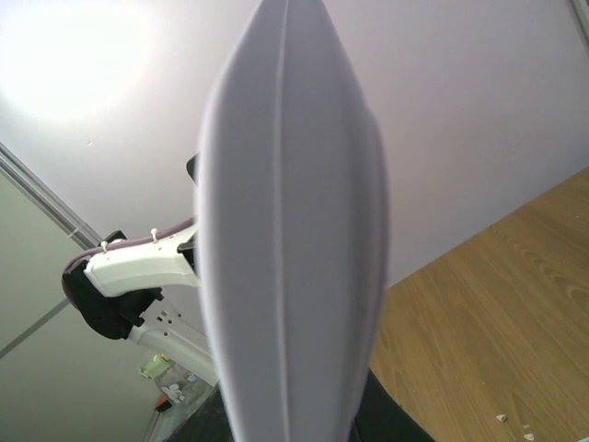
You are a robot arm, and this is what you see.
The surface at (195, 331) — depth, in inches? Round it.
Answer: 20
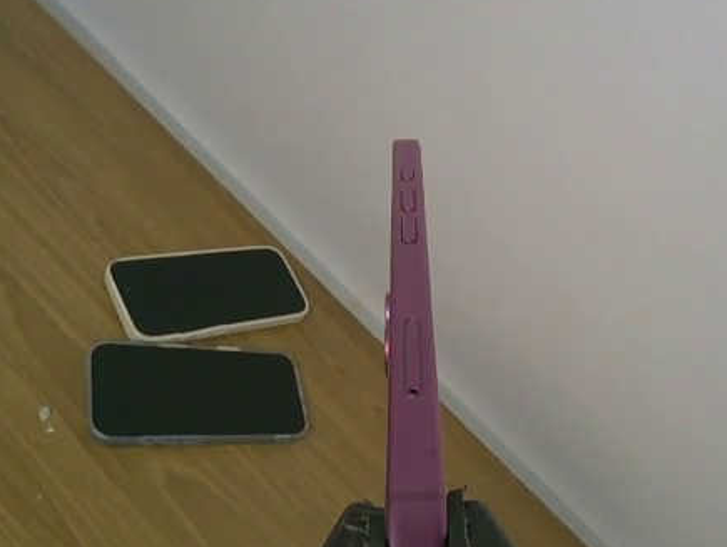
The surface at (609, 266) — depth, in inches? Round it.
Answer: 18
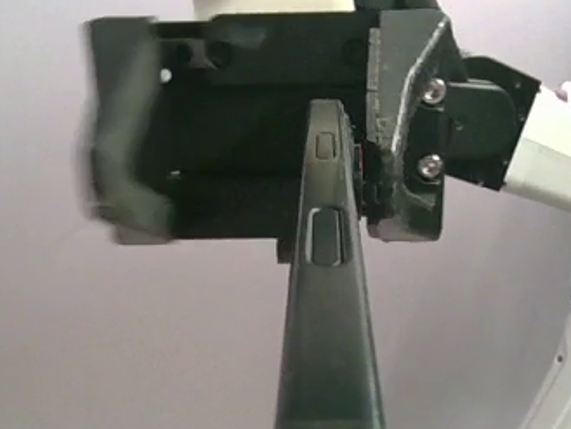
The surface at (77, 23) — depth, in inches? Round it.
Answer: 26
